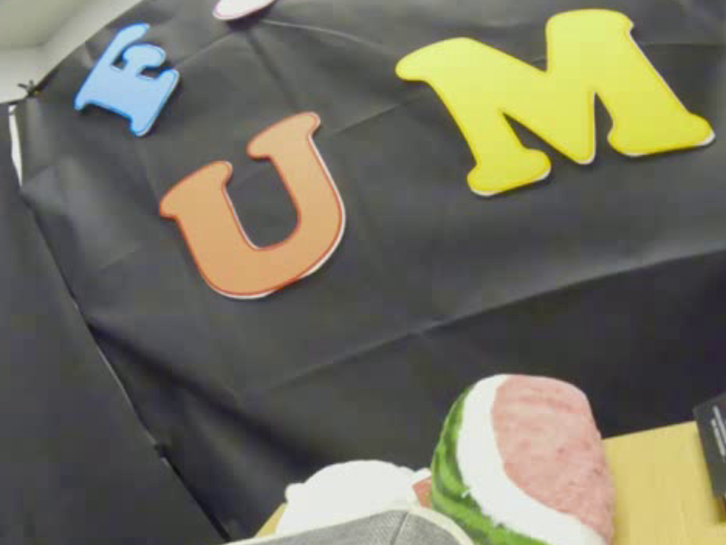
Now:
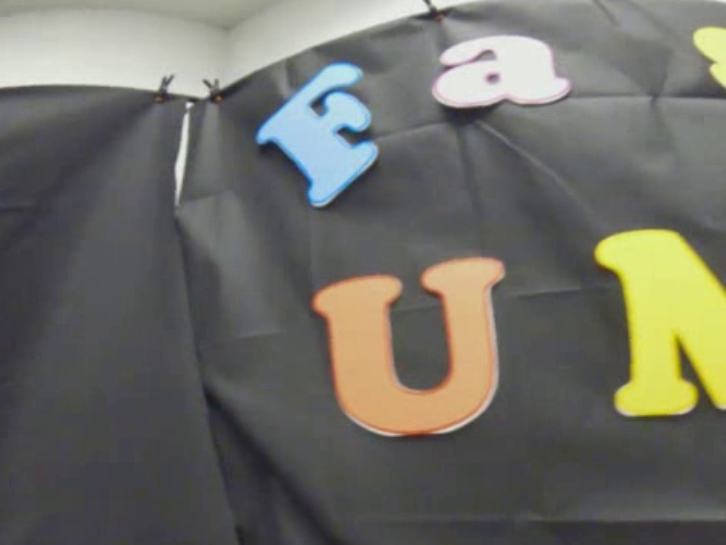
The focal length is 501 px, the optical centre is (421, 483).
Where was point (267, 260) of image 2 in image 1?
[110, 195]
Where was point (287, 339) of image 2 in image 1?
[146, 251]
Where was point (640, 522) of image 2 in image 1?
[543, 301]
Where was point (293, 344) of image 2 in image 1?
[152, 253]
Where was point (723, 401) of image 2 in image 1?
[581, 157]
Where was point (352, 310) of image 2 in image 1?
[194, 202]
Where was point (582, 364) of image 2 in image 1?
[422, 165]
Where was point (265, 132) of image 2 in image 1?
[81, 99]
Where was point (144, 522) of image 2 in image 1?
[68, 463]
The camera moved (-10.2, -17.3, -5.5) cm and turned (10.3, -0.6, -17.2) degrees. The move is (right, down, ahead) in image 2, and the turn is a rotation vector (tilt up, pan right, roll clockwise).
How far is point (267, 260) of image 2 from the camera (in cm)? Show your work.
Match in image 1: (110, 195)
Lens distortion: too large to triangulate
Depth by eye ≈ 81.8 cm
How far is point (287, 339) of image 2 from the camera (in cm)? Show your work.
Match in image 1: (146, 251)
Lens distortion: too large to triangulate
Depth by eye ≈ 84.6 cm
